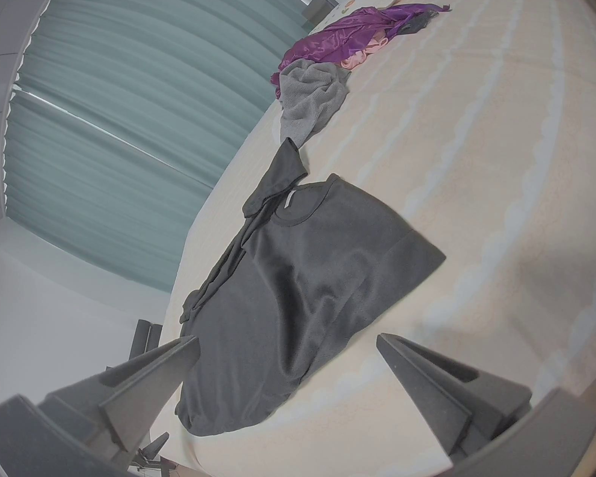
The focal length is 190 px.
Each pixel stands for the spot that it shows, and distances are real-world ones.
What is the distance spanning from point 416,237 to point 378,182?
0.268 feet

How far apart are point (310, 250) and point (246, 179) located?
480 mm

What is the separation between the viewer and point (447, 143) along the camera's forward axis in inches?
5.66

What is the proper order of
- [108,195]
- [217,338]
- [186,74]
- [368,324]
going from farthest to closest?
[108,195] > [186,74] > [217,338] > [368,324]

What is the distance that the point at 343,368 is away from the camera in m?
0.137

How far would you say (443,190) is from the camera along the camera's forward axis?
5.39 inches

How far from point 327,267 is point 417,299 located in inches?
3.49

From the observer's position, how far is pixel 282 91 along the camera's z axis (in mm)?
341

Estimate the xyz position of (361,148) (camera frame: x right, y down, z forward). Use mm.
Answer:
(82, -115, 234)

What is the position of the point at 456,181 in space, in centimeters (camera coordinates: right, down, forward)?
(12.8, -4.5, 12.9)

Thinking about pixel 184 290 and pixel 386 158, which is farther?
pixel 184 290

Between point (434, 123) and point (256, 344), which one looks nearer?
point (434, 123)

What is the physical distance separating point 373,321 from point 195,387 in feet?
1.195

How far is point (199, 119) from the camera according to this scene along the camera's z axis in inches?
49.05

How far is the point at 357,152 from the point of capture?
0.774 feet

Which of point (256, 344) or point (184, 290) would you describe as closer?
point (256, 344)

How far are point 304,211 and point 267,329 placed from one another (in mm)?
160

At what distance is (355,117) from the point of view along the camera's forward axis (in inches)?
10.69

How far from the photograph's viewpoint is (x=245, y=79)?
1169 millimetres

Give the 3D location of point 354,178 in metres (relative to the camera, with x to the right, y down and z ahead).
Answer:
(0.067, -0.070, 0.222)

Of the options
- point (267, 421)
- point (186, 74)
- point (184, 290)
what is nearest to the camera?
point (267, 421)

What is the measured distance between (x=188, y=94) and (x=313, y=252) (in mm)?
1621

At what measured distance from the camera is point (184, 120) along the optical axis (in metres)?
1.212
